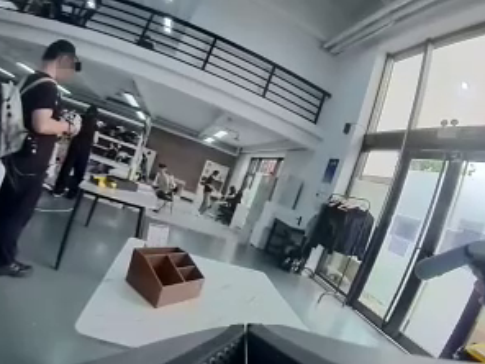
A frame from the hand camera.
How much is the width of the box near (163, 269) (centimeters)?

24.8

